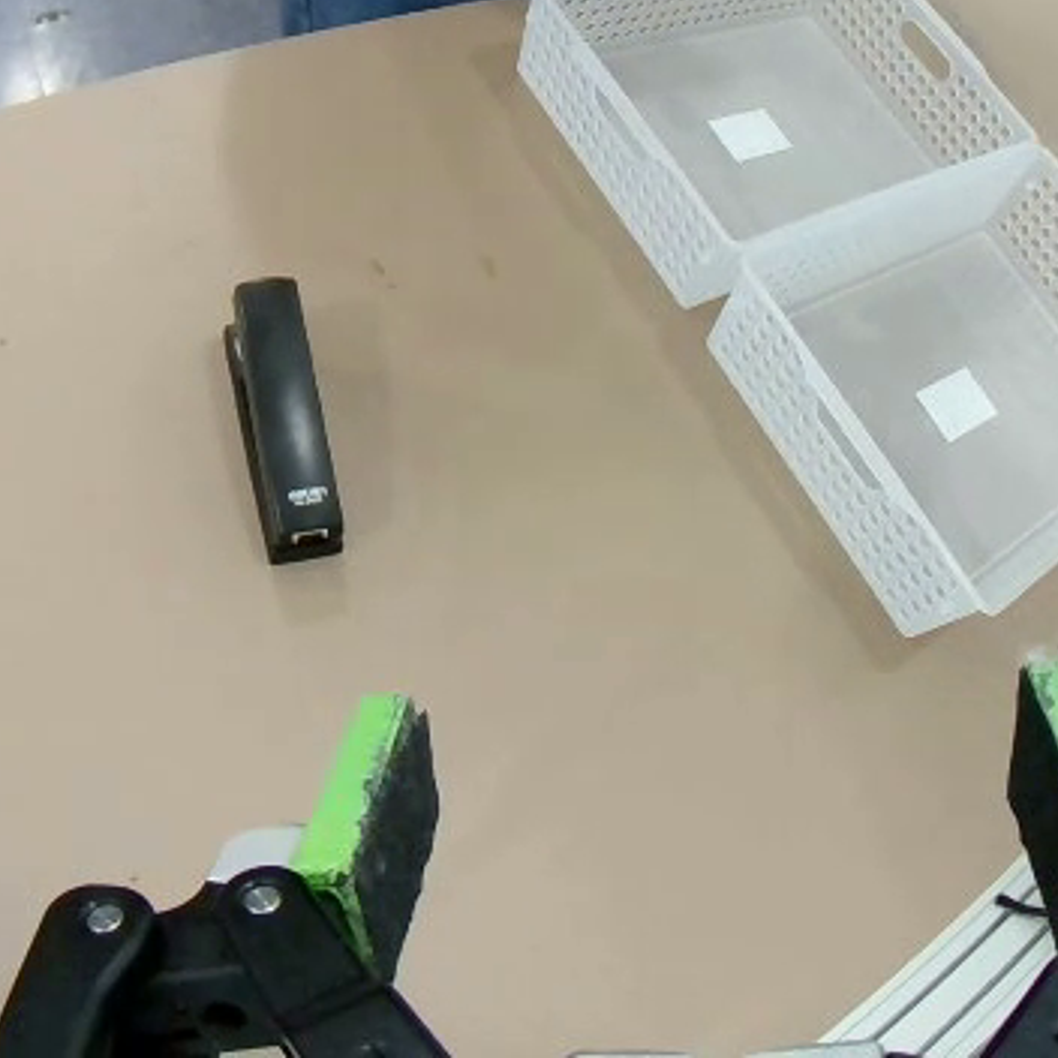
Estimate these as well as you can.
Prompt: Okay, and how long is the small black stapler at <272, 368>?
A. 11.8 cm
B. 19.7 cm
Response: A. 11.8 cm

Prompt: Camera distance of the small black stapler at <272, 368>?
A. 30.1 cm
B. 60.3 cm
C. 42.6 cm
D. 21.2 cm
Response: C. 42.6 cm

